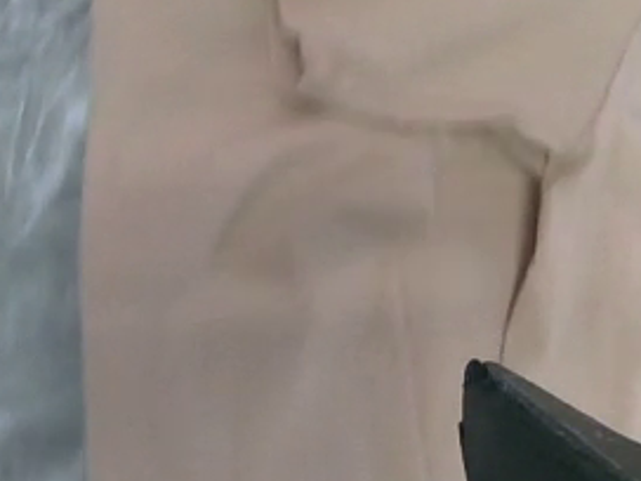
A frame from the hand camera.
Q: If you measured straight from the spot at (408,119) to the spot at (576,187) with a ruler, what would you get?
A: Roughly 6.4 cm in a straight line.
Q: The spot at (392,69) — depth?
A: Looks like 29.8 cm.
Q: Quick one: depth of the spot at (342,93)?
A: Depth: 29.1 cm.
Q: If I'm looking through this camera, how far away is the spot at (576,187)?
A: I'd estimate 31.9 cm.
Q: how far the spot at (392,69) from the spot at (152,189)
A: The distance is about 8.6 cm.
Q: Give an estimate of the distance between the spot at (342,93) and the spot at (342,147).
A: Roughly 1.7 cm in a straight line.
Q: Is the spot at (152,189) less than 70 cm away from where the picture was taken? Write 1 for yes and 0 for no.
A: 1
